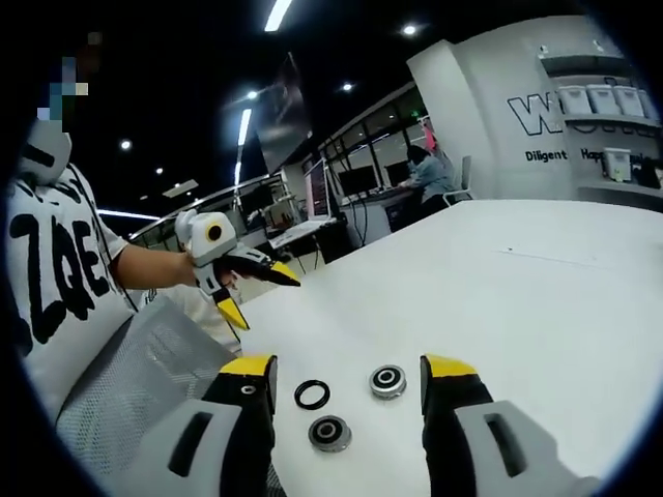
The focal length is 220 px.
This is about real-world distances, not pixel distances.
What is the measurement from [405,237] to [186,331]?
2.269 ft

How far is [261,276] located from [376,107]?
4.00m

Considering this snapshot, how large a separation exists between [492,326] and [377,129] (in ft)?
13.26

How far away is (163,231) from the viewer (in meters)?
3.72

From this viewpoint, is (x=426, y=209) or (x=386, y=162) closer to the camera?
(x=426, y=209)

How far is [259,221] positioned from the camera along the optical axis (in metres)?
3.44

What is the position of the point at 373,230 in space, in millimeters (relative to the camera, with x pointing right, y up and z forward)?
(328, 246, 2242)

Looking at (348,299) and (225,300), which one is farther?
(348,299)

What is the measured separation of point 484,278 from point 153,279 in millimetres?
619

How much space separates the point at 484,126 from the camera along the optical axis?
1.51 m

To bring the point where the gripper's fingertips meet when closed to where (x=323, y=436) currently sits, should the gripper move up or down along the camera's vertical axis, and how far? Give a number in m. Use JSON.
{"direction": "down", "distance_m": 0.115}

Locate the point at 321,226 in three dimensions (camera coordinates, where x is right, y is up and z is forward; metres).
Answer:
(-0.074, 0.103, 0.805)

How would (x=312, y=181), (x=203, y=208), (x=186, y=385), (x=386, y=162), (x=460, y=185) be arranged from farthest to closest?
(x=203, y=208) > (x=386, y=162) > (x=460, y=185) > (x=312, y=181) > (x=186, y=385)

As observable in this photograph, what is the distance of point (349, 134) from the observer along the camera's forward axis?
13.093ft

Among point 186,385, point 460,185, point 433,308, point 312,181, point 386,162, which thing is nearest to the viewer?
point 186,385

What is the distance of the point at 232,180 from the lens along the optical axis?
4446mm

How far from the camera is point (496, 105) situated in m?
1.28

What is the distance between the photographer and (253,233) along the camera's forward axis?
3434 mm

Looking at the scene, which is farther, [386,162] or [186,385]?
[386,162]

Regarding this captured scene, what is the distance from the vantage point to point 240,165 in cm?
404.0

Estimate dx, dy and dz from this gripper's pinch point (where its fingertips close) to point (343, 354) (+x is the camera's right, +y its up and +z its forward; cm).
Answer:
(-0.2, -8.7, 17.4)

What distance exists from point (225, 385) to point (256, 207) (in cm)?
349.3

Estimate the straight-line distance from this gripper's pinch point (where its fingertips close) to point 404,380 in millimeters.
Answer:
129

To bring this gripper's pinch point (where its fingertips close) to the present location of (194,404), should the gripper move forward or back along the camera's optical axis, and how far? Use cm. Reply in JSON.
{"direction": "back", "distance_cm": 7.4}

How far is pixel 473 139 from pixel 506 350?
222.9 cm

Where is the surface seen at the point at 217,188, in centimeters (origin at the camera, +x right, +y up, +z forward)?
(-292.8, 153.4, 439.0)

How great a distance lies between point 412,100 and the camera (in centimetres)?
269.5
